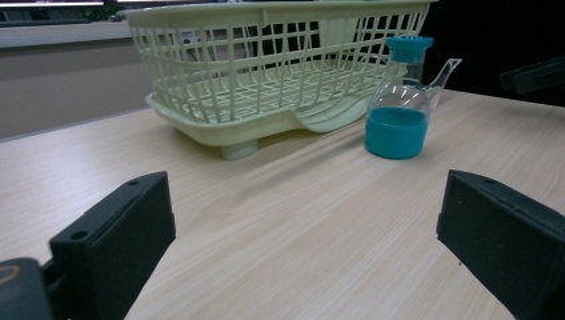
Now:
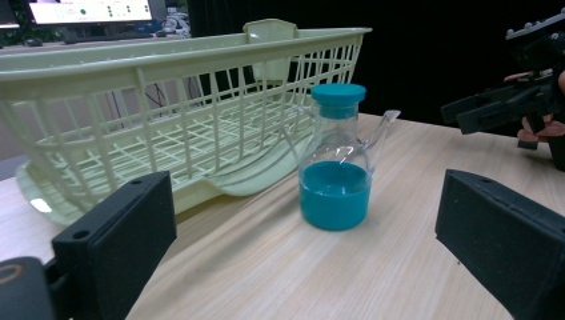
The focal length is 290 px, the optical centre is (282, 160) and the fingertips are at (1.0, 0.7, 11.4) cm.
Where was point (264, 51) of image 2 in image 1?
[348, 8]
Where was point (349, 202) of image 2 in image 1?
[409, 132]
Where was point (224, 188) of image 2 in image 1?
[303, 122]
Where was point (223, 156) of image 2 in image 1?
[305, 95]
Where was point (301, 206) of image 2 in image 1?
[365, 139]
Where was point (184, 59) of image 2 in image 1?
[292, 7]
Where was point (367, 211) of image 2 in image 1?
[422, 147]
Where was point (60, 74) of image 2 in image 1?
[220, 8]
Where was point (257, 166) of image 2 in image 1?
[326, 114]
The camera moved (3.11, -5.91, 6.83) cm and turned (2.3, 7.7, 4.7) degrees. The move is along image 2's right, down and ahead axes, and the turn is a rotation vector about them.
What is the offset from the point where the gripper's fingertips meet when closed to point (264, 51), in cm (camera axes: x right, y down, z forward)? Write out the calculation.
Match in image 1: (348, 8)
Lens distortion: small
Corrected for the turn = (348, 8) rotated by (-2.3, -7.7, -4.7) degrees = (296, 22)
Disparity in x = 296 - 264 = 32 px
Pixels from centre = 296 - 282 = 14 px
Depth = (focal length · move right - pixels from centre · move ahead) / disparity = (290 · 3.11 - 14 · 6.83) / 32 = (901.9 - 95.62) / 32 = 806.28 / 32 = 25.2 cm
Right of the camera = (x - centre x) · depth / focal length = (264 - 282) · 25.2 / 290 = -1.6 cm
Down from the camera = (y - centre y) · depth / focal length = (51 - 160) · 25.2 / 290 = -9.5 cm
Offset = (right, down, depth) - fingertips = (-1.6, -9.5, 25.2) - (1.0, 0.7, 11.4) = (-2.6, -10.2, 13.8) cm
Would closing now pinch that exact spot? no
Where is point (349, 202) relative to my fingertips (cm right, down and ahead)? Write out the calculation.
Match in image 1: (409, 132)
Lens distortion: small
Corrected for the turn = (409, 132) rotated by (-2.3, -7.7, -4.7) degrees = (362, 137)
Disparity in y = 137 - 202 = -65 px
Pixels from centre = 137 - 160 = -23 px
Depth = (focal length · move down - pixels from centre · move ahead) / disparity = (290 · (-5.91) - (-23) · 6.83) / (-65) = (-1713.9 - (-157.09)) / (-65) = -1556.81 / (-65) = 24.0 cm
Right of the camera = (x - centre x) · depth / focal length = (349 - 282) · 24.0 / 290 = 5.5 cm
Down from the camera = (y - centre y) · depth / focal length = (202 - 160) · 24.0 / 290 = 3.5 cm
Offset = (right, down, depth) - fingertips = (5.5, 3.5, 24.0) - (1.0, 0.7, 11.4) = (4.5, 2.8, 12.6) cm
Would closing now pinch that exact spot? no
